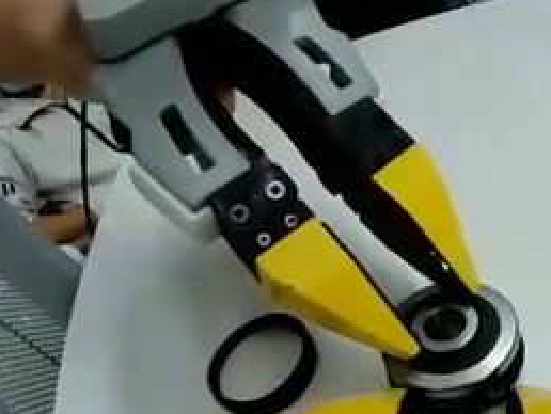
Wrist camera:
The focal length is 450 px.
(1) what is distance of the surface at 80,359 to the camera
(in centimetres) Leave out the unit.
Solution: 21.5
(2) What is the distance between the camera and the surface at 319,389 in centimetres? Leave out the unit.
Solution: 14.5
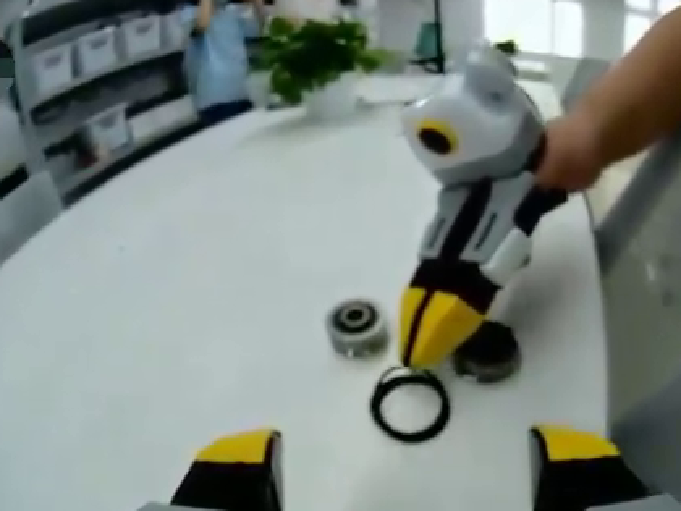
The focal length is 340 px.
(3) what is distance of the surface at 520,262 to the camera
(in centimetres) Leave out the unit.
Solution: 17.3
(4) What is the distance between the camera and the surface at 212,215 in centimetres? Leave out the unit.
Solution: 47.0
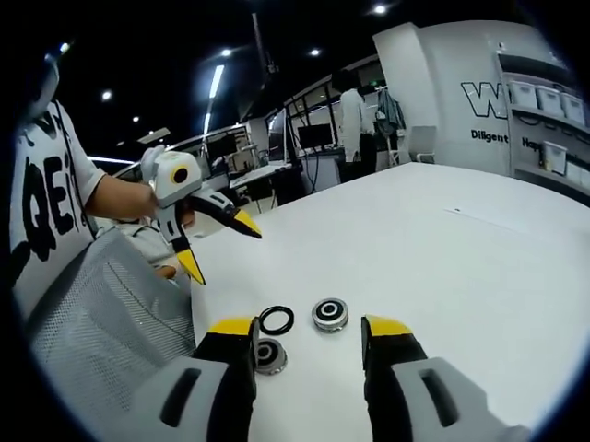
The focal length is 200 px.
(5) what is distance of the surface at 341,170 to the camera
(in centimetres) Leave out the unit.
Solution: 207.1
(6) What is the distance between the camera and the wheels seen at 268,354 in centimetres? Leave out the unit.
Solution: 16.3
